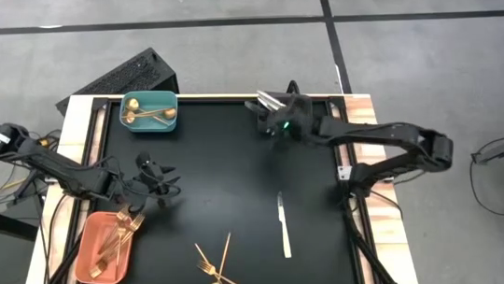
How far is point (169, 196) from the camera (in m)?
0.848
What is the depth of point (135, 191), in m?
0.748
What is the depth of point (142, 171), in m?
0.836
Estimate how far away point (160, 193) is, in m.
0.869
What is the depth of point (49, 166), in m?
0.714
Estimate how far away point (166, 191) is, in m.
0.868
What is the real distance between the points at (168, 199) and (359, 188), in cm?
57.5
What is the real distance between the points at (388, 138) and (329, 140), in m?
0.128
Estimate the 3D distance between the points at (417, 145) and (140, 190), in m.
0.658
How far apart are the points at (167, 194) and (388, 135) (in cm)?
58.4
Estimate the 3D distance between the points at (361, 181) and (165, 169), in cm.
59.0
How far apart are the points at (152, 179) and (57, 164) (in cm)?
23.6
